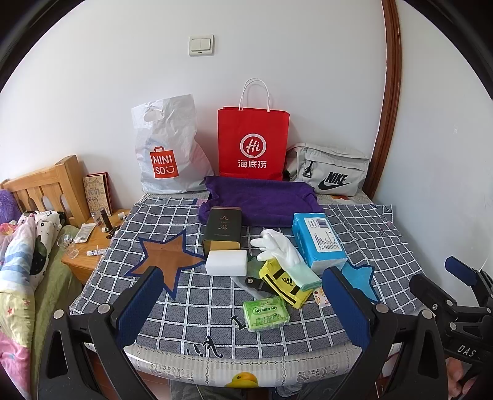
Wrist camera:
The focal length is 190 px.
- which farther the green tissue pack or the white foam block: white foam block
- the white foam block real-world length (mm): 83
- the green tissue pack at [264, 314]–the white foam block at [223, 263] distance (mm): 130
